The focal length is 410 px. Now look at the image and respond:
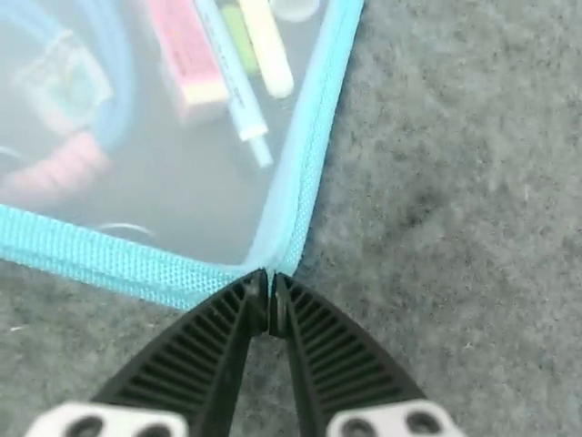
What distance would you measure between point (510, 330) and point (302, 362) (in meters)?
0.11

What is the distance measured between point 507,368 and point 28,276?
0.18m

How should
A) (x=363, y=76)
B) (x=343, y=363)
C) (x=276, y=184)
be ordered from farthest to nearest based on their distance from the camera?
(x=363, y=76), (x=276, y=184), (x=343, y=363)

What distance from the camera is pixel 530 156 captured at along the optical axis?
186 millimetres

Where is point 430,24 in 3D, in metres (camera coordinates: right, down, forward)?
(0.060, -0.089, 0.189)

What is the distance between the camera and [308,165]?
0.15 m

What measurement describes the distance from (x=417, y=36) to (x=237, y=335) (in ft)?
0.51

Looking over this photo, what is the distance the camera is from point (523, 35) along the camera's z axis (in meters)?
0.20

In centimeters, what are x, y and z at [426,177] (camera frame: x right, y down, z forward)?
(5.4, -1.7, 17.2)

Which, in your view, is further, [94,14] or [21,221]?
[94,14]

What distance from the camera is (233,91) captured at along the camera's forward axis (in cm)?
15.4

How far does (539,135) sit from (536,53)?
43mm

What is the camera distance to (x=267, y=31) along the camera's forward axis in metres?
0.17

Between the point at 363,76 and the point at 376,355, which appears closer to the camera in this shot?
the point at 376,355

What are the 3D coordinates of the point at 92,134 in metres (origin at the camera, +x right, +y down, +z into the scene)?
(-0.070, -0.028, 0.138)

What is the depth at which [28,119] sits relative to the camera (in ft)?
0.44

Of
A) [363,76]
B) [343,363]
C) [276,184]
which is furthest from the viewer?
[363,76]

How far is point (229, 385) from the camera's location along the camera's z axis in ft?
0.32

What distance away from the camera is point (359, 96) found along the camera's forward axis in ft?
0.57

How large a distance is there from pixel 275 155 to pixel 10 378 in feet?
0.37

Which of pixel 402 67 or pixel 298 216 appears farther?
pixel 402 67

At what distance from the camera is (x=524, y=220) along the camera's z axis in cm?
17.8

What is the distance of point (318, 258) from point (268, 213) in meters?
0.03
